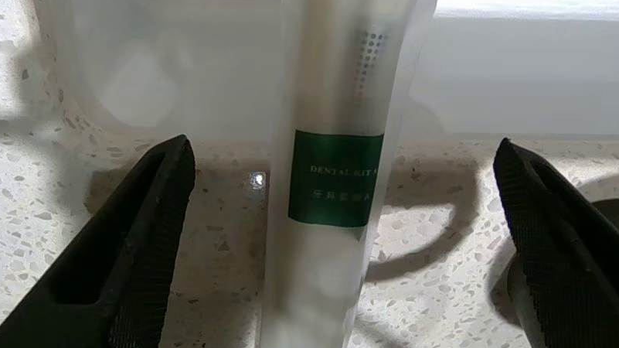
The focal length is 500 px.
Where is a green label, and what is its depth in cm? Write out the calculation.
Location: (337, 159)
Opposite edges: (291, 173), (374, 182)
Span in the image = sqrt((374 - 291)**2 + (182 - 173)**2) = 83 px
Actual span ~ 2.3 cm
Distance = focal length * actual span / span in the image = 500 * 2.3 / 83 = 13.9 cm
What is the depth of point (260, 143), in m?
0.150
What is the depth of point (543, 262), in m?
0.107
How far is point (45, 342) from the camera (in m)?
0.074
